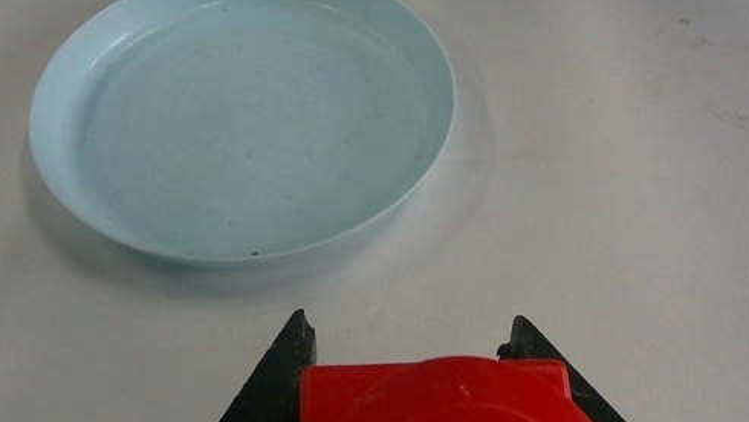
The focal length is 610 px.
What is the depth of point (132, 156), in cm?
26.6
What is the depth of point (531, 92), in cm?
30.2
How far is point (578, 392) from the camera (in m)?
0.07
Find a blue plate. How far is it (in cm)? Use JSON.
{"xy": [240, 112], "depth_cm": 28.4}
